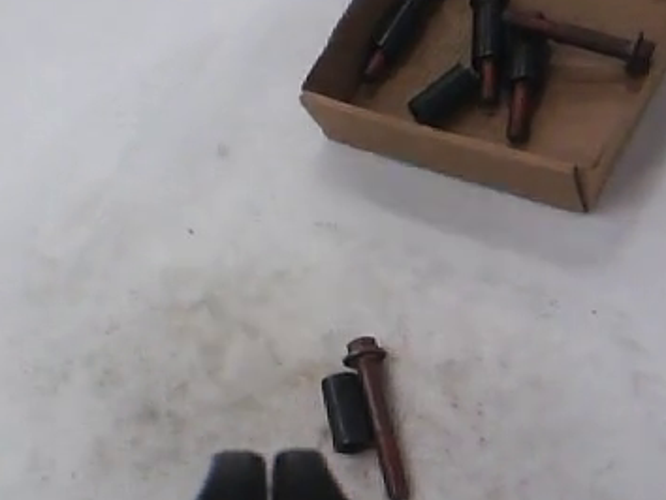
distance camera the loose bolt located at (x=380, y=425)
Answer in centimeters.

Around 41.0cm.

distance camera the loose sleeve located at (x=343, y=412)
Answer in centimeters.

Around 41.3cm.

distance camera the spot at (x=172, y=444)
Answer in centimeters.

Around 45.1cm.

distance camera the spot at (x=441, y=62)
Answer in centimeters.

Around 51.1cm.

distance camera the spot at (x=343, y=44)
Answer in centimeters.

Around 50.3cm.

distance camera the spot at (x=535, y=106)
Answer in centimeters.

Around 47.7cm.

